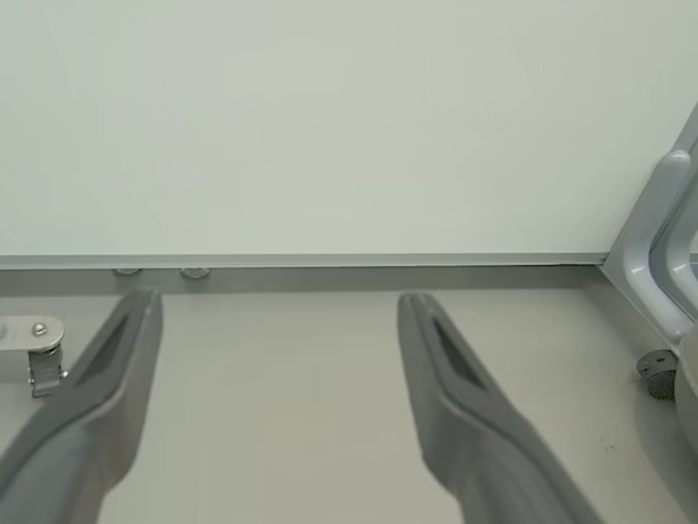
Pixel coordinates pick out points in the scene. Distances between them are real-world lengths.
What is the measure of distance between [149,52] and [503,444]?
1.762 ft

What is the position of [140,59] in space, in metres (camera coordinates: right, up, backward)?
(-0.190, 0.187, -0.526)

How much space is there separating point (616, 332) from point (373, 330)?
0.339m

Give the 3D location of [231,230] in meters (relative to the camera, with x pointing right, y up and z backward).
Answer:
(-0.134, 0.037, -0.673)

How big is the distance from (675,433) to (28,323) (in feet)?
2.366

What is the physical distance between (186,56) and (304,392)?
0.370 metres

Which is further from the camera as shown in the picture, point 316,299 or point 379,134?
point 316,299

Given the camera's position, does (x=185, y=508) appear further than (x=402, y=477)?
No

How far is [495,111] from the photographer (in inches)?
26.21

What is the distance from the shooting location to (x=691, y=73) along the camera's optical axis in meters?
0.701

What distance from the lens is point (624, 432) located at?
704mm

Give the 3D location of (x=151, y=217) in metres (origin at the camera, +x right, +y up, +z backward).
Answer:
(-0.216, 0.050, -0.632)

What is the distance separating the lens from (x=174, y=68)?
21.27 inches

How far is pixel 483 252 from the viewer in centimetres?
79.4

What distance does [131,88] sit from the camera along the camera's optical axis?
54.0 centimetres

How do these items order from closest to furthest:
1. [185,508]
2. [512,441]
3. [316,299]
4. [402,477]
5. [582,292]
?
[512,441] < [185,508] < [402,477] < [316,299] < [582,292]

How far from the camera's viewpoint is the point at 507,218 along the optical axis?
76.9 cm

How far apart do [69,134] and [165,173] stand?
0.335 feet

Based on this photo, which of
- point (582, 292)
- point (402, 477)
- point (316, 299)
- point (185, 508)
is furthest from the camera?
point (582, 292)

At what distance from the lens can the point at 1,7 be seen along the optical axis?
466 millimetres

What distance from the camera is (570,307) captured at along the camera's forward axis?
870 mm

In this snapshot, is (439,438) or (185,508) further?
(185,508)

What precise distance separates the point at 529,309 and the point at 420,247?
19.7 centimetres
